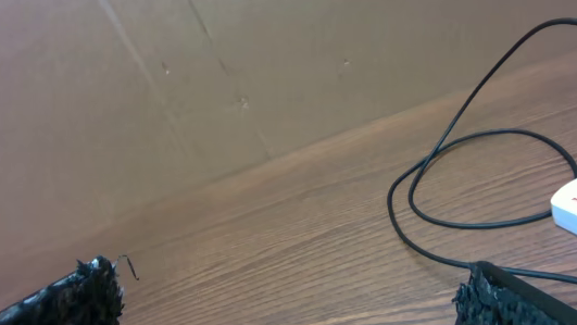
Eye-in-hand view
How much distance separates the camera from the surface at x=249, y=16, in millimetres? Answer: 562 mm.
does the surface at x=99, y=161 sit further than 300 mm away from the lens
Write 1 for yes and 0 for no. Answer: 1
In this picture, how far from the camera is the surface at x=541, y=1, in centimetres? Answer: 50.3 cm.
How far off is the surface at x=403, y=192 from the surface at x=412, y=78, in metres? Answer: 0.250 m.
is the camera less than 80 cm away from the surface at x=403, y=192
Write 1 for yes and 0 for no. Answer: 1
